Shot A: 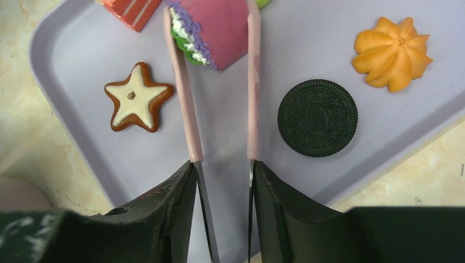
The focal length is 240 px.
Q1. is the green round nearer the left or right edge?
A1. right

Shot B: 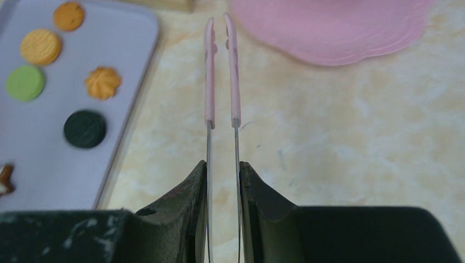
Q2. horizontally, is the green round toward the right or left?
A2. left

